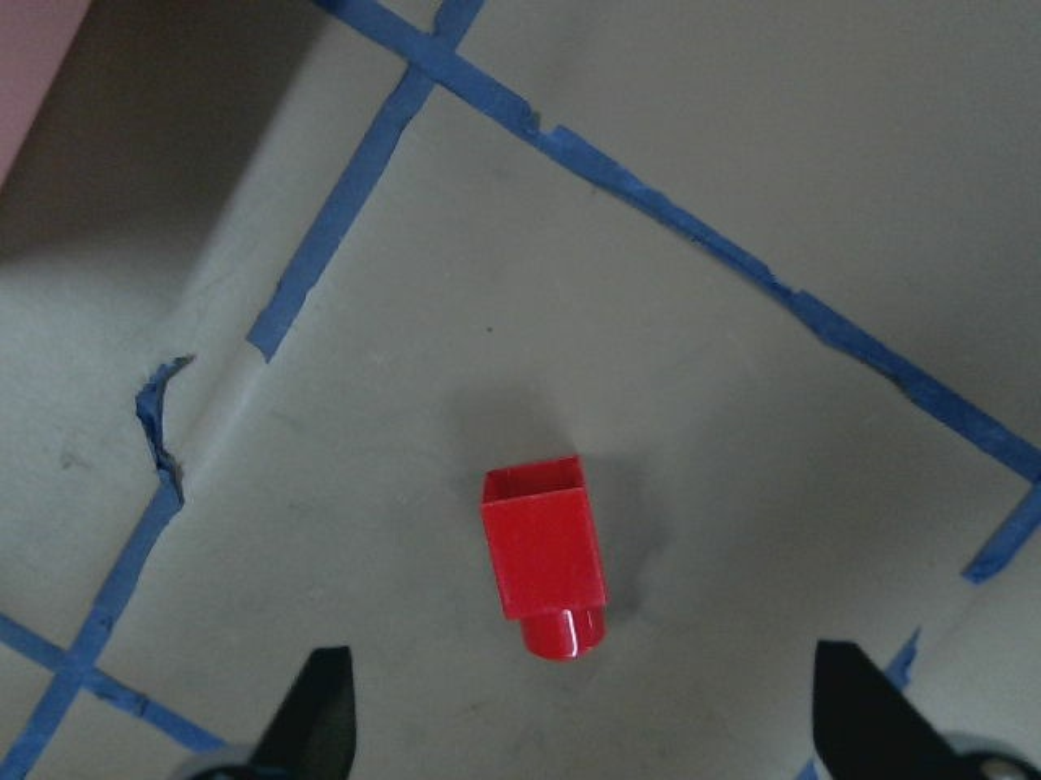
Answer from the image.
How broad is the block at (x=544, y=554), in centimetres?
3.0 cm.
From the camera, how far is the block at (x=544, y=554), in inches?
8.6 in.
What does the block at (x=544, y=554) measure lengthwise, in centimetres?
6.1 cm.
